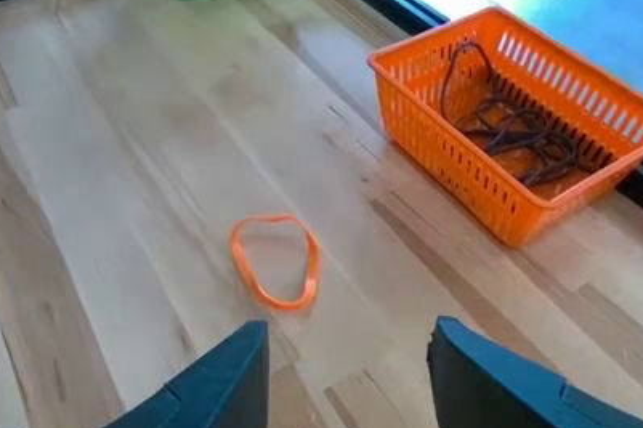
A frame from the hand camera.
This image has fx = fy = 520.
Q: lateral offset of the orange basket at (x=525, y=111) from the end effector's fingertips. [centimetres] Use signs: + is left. -14.0
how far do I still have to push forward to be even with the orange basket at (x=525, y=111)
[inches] 10.8
